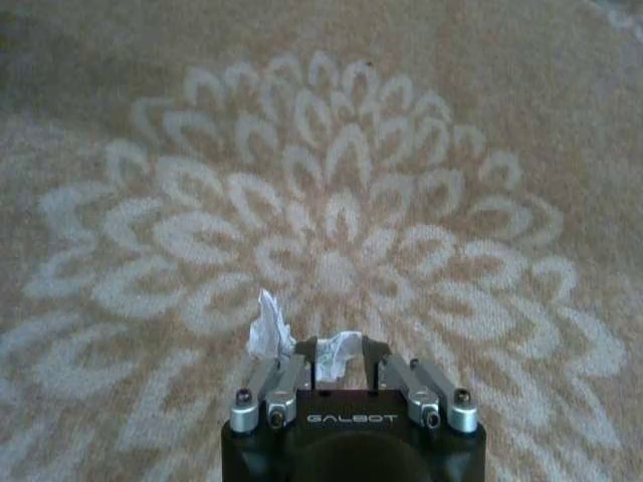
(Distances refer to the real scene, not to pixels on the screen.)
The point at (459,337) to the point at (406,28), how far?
Around 30.8 cm.
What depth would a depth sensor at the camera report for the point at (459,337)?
Around 23.9 cm.
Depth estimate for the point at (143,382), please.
Around 20.2 cm.
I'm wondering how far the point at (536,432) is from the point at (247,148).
Around 27.6 cm.
